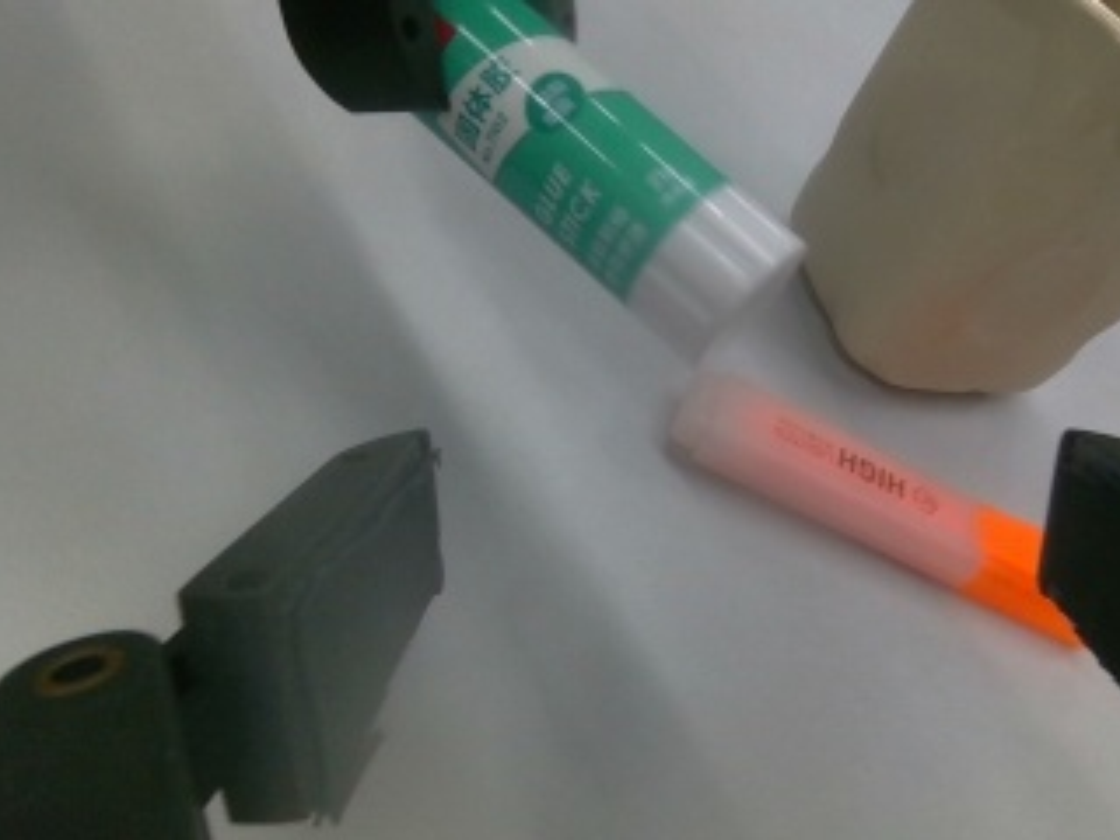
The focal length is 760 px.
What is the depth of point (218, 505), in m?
0.140
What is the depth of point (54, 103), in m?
0.182
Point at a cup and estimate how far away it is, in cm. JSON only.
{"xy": [1034, 194], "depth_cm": 16.9}
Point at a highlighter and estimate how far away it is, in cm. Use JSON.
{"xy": [876, 488], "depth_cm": 18.3}
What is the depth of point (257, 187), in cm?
18.9
